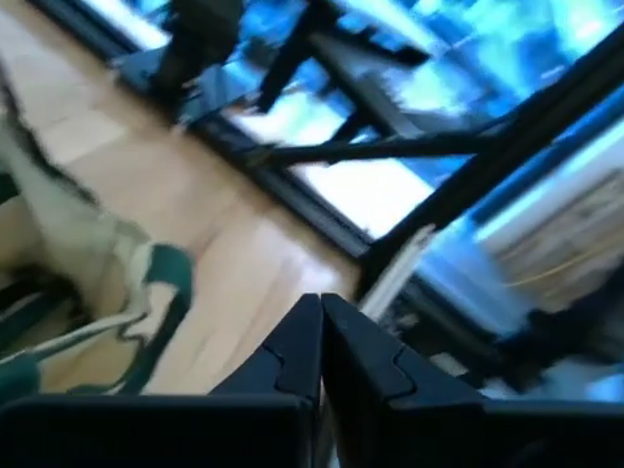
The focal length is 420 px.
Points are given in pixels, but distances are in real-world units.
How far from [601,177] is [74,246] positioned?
3450 mm

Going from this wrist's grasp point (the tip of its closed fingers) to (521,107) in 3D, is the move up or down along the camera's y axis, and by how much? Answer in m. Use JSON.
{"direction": "up", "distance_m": 0.147}

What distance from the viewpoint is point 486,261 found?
3.39 meters

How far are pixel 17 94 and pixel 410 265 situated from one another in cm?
47.1

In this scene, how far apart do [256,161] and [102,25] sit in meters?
0.29

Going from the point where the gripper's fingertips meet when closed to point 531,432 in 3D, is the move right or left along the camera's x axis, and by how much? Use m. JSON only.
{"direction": "right", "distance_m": 0.017}

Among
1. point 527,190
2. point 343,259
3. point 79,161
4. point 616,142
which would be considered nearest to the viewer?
point 79,161

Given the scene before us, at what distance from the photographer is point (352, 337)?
0.08m

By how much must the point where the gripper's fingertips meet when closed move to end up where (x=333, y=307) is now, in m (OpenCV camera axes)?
(0.003, -0.004, -0.014)

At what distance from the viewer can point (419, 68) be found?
137.1 cm

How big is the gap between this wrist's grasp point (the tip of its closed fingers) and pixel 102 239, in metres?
0.15

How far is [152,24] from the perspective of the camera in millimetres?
661

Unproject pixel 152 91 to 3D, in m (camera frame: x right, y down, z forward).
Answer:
(-0.204, -0.182, 0.524)

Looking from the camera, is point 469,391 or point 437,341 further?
point 437,341

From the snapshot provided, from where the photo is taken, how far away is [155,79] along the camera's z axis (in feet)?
1.71

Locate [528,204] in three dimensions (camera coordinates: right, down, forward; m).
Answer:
(1.584, -0.214, 3.224)

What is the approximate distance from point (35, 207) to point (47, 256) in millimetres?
67

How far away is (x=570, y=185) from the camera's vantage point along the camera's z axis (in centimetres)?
306.4

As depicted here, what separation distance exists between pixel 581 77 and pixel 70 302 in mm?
476

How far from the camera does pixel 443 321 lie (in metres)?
0.59

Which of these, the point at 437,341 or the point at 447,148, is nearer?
the point at 447,148

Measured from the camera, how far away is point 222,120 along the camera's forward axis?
0.57 metres

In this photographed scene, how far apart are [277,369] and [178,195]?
431 millimetres

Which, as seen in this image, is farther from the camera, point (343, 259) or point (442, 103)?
point (442, 103)

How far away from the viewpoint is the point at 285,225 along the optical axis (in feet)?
1.81

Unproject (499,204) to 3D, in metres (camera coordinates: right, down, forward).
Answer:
(1.467, -0.228, 3.429)

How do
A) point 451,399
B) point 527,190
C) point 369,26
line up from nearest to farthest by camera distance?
1. point 451,399
2. point 369,26
3. point 527,190
